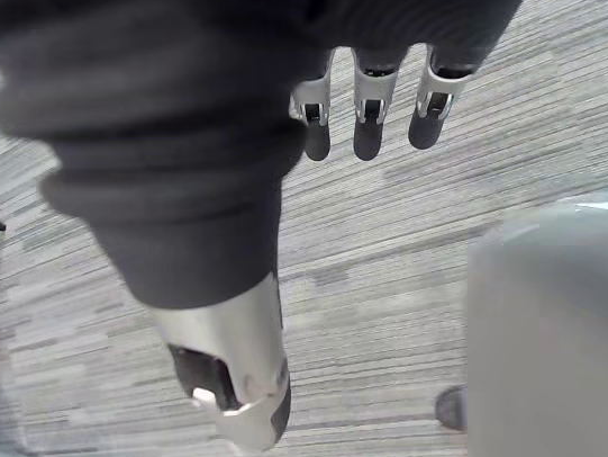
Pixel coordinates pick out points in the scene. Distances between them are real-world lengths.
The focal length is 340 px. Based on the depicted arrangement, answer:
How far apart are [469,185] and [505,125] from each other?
0.099 metres

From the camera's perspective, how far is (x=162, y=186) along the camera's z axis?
4.9cm

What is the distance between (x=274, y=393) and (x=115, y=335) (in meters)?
0.832

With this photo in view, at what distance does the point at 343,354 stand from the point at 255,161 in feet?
1.821

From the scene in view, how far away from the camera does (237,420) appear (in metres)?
0.073

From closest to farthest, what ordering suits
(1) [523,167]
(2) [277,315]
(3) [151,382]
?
1. (2) [277,315]
2. (1) [523,167]
3. (3) [151,382]

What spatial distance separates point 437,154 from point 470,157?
47 millimetres

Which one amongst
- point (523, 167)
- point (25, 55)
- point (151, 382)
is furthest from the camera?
point (151, 382)

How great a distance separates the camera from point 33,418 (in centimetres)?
84.7

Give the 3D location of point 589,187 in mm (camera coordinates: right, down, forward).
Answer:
(385, -55, 445)

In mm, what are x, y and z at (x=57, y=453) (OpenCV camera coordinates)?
(-594, 542, 809)

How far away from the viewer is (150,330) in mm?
727

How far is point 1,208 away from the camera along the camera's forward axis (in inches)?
37.38

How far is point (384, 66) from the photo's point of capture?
0.118m

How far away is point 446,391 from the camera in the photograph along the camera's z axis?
1.599 ft

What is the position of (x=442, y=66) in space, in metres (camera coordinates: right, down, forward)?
(0.045, -0.053, 0.111)

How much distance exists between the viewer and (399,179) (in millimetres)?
548

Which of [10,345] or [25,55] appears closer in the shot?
[25,55]

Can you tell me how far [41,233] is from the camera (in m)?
0.884

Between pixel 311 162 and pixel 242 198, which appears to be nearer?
pixel 242 198

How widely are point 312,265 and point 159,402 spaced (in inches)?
17.70

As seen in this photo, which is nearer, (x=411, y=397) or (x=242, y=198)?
(x=242, y=198)

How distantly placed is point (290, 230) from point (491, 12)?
0.561 meters
